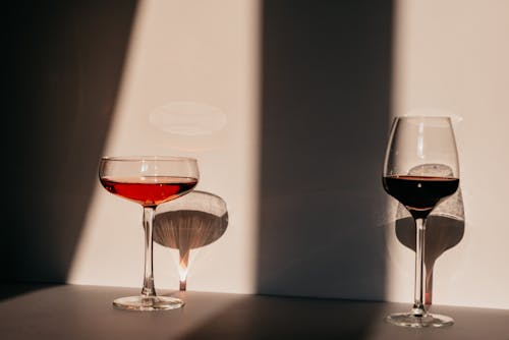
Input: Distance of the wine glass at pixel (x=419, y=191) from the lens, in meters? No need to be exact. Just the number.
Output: 1.14
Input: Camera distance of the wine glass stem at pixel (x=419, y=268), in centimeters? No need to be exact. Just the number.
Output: 117
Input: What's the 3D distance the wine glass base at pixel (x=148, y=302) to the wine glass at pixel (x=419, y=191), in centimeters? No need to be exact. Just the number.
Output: 29
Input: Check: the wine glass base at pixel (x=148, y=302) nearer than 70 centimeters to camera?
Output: No.
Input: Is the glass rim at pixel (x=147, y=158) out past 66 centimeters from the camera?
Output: Yes.
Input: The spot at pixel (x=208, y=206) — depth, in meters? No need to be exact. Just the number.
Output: 1.33
